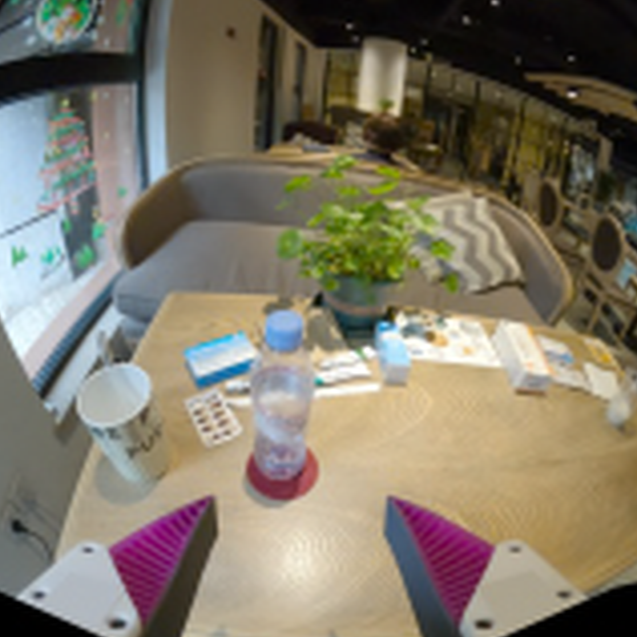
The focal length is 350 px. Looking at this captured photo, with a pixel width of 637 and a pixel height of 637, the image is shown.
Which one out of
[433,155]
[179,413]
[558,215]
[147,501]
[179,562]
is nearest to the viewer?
[179,562]

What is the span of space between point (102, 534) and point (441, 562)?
39.7cm

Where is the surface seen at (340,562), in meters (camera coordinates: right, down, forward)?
(0.027, 0.261, 0.315)

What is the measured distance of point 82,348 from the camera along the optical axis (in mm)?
1106

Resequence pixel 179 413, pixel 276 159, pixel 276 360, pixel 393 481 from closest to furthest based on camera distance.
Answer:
1. pixel 276 360
2. pixel 393 481
3. pixel 179 413
4. pixel 276 159

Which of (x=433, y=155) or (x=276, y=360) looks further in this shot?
(x=433, y=155)

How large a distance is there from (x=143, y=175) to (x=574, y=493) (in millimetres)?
2039

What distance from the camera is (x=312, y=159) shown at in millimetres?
1523

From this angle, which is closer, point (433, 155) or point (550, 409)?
point (550, 409)

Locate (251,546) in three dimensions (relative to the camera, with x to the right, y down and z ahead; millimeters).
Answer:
(-72, 245, 320)

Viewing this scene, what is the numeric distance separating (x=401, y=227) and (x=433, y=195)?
1096 mm

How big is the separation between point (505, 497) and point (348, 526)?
0.231 m

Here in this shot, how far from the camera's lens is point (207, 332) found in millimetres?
616

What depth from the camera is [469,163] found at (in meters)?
5.388

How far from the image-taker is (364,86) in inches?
167.38

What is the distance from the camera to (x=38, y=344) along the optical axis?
913 mm

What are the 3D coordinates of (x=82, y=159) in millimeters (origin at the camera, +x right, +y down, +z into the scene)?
(-902, -673, 1039)

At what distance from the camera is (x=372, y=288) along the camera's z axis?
0.574 metres

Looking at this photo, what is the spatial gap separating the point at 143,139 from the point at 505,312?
1.844m

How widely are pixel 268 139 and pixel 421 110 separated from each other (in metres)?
2.745

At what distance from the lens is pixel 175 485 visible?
0.367 metres

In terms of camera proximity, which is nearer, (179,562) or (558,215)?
(179,562)

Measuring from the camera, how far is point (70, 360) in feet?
3.438
